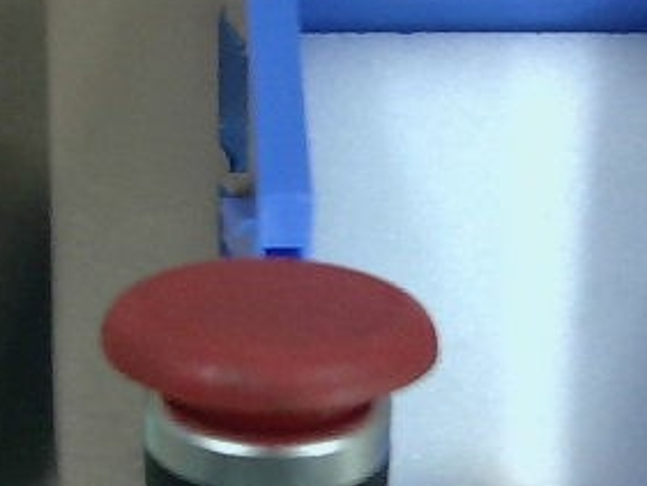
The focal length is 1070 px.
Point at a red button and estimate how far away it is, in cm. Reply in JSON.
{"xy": [263, 348], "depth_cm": 12.7}
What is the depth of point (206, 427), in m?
0.130
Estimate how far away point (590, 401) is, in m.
0.341
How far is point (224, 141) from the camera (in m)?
0.361
